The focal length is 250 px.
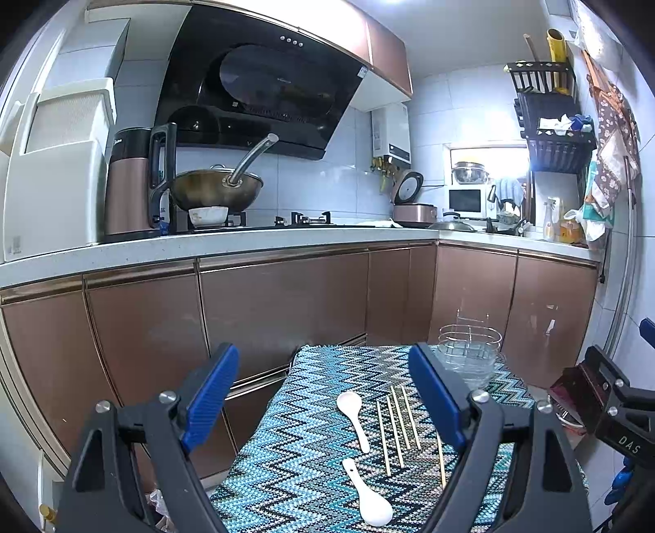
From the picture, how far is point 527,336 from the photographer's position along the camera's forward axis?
89.6 cm

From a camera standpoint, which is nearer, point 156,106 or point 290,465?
point 290,465

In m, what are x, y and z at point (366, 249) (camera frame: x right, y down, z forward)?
(0.141, -0.090, 0.838)

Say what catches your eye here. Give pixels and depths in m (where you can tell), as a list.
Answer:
- blue zigzag cloth (303, 458): 0.327 m
- clear liner (470, 354)
- white counter (229, 244): 0.519 m
- wok (217, 188): 0.636 m

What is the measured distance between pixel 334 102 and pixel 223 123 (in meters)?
0.534

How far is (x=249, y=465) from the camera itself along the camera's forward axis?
301 millimetres

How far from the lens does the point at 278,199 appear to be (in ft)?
3.985

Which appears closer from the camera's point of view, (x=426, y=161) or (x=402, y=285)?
(x=402, y=285)

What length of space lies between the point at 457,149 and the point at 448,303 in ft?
4.047

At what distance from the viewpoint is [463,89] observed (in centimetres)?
132.1

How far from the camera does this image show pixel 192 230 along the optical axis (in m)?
0.614

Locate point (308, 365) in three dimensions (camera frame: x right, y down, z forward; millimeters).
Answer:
(-41, 230, 620)

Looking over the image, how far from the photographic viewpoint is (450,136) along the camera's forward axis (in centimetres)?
153.0

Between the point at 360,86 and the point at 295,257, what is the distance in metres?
1.175

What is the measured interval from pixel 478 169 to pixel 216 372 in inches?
75.47

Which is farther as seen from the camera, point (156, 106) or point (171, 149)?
point (156, 106)

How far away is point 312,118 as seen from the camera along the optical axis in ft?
3.343

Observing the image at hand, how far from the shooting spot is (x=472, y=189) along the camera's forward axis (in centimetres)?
145.8
